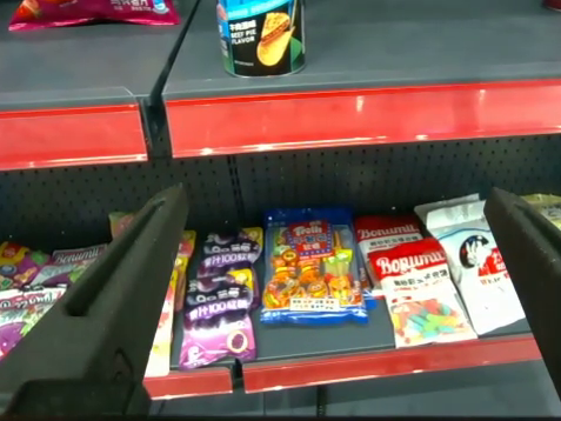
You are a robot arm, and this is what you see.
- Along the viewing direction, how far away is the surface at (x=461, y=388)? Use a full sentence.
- The surface at (x=461, y=388) lies at roughly 90.3 cm from the camera.
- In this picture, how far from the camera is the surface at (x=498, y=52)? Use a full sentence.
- The surface at (x=498, y=52) lies at roughly 31.1 cm from the camera.
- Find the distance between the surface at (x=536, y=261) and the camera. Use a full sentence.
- From the viewpoint of this photo, the surface at (x=536, y=261) is 9.5 cm away.
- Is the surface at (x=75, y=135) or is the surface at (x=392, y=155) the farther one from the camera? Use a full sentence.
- Of the surface at (x=75, y=135) and the surface at (x=392, y=155), the one with the larger depth is the surface at (x=392, y=155).
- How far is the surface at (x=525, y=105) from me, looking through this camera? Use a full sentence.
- The distance between the lens and the surface at (x=525, y=105) is 28.0 cm.
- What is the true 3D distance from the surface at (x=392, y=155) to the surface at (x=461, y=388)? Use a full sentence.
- As the crow flies, the surface at (x=392, y=155) to the surface at (x=461, y=388) is 62.9 cm.
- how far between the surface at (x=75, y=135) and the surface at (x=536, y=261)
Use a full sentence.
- A string stretched from the surface at (x=75, y=135) to the surface at (x=536, y=261) would measure 29.8 cm.
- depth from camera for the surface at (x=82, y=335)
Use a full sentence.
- The surface at (x=82, y=335) appears at a camera distance of 7.4 cm.
